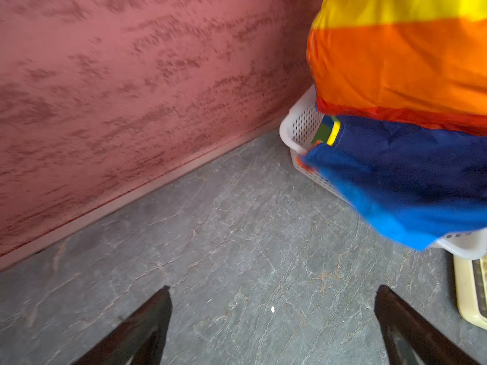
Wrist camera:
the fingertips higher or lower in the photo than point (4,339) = higher
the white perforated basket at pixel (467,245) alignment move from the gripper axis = 277 millimetres right and 117 millimetres down
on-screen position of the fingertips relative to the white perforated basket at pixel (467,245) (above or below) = below
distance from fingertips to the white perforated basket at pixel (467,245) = 339 millimetres
